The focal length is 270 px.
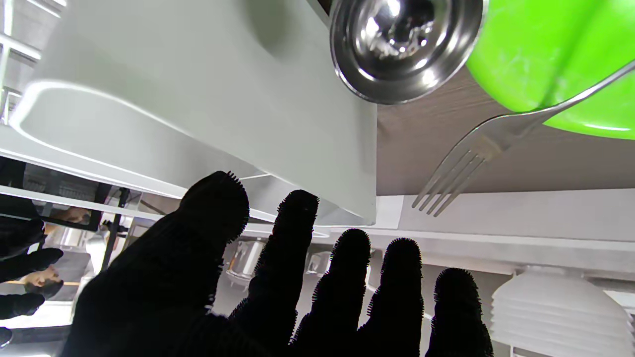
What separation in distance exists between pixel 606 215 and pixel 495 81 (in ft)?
1.02

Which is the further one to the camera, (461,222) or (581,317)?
(461,222)

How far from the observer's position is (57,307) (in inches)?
95.42

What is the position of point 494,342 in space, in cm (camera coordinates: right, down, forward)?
(19.4, 16.1, 28.2)

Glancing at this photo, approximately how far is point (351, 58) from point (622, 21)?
9.3 cm

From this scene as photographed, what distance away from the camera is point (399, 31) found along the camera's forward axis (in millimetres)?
62

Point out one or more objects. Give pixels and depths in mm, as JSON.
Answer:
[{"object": "green plate", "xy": [550, 65], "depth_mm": 91}, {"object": "steel spoon", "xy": [405, 47], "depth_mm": 63}, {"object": "fork", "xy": [488, 143], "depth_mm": 113}]

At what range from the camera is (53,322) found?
245.7 centimetres

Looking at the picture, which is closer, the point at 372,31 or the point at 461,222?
the point at 372,31

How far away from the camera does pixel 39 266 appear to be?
0.973ft

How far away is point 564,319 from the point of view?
0.843 ft

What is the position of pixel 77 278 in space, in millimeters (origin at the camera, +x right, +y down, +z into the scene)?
(-2124, 811, 2438)

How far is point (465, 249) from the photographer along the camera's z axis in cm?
34.0

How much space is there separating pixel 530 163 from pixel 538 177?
0.04 meters

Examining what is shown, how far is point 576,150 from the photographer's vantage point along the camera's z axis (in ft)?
0.73

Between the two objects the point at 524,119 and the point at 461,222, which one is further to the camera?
the point at 461,222

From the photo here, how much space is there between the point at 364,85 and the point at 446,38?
2.0cm

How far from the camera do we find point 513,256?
30.6 cm
